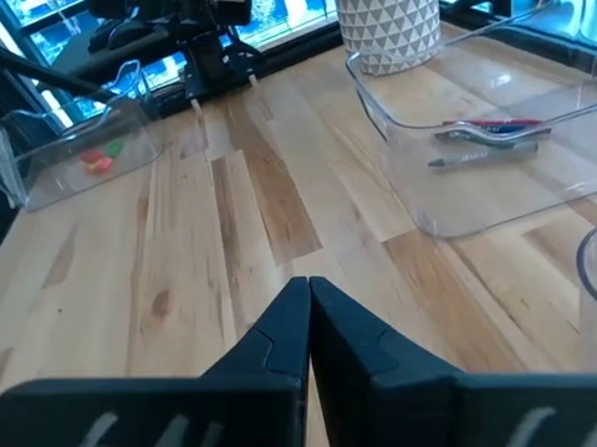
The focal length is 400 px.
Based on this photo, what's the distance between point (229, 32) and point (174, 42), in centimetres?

10.1 cm

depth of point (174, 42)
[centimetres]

65.0 cm

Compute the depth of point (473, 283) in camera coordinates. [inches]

11.3 in

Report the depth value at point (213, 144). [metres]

0.566 m

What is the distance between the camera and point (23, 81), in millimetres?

660 mm

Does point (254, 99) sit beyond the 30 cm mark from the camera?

yep

